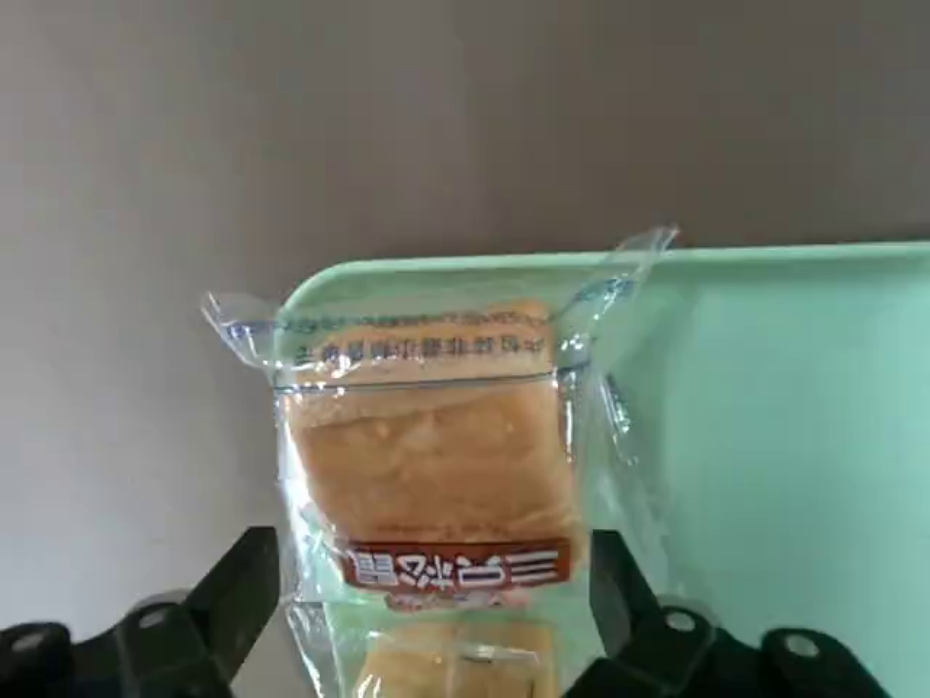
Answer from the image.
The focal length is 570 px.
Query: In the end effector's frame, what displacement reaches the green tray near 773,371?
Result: 99 millimeters to the right; 45 millimeters up; 18 millimeters forward
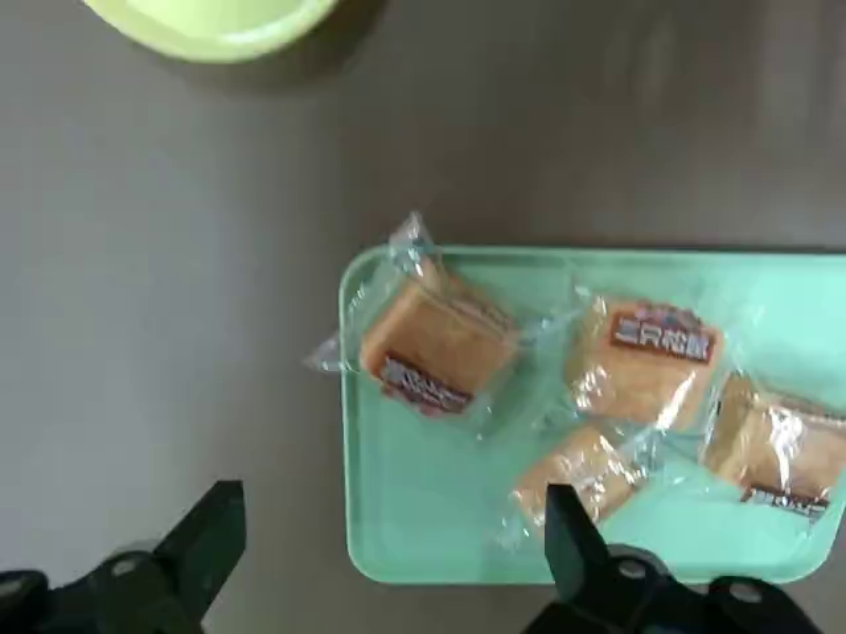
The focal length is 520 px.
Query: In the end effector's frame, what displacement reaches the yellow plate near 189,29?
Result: 126 millimeters to the left; 198 millimeters up; 152 millimeters forward
